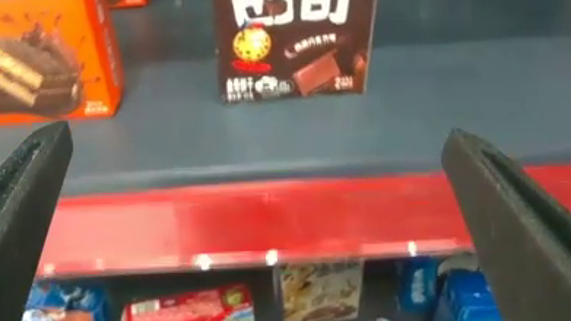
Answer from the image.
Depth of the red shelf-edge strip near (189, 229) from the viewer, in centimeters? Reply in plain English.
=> The distance from the camera to the red shelf-edge strip near (189, 229) is 21 centimeters.
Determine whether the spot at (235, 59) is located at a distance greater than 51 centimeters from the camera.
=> No
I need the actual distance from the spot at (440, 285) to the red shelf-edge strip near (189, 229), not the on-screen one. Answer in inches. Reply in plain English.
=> The distance separating the spot at (440, 285) and the red shelf-edge strip near (189, 229) is roughly 17 inches.
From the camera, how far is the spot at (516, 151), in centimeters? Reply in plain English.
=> From where the picture was taken, the spot at (516, 151) is about 24 centimeters away.
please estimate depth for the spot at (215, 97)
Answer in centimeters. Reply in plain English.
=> The distance between the lens and the spot at (215, 97) is 26 centimeters.
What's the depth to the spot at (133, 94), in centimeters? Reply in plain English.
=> The spot at (133, 94) has a depth from the camera of 26 centimeters.
